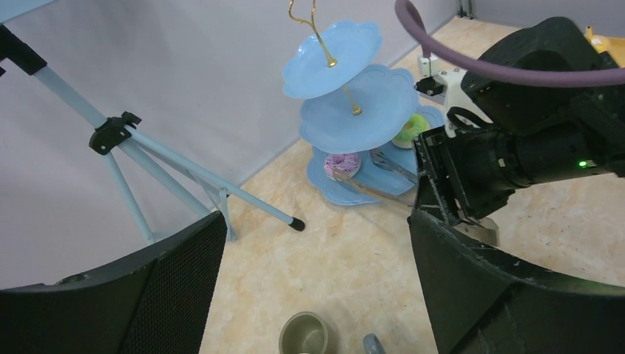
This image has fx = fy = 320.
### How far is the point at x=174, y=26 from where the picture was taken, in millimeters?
Approximately 534 millimeters.

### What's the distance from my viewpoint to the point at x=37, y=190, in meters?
About 0.56 meters from the camera.

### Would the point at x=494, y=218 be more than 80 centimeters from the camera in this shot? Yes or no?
no

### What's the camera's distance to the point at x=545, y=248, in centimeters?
The depth is 38 centimeters.

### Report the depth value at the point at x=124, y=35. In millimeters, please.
508 millimeters from the camera.

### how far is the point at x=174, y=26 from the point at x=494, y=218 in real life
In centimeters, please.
About 58 centimeters apart.

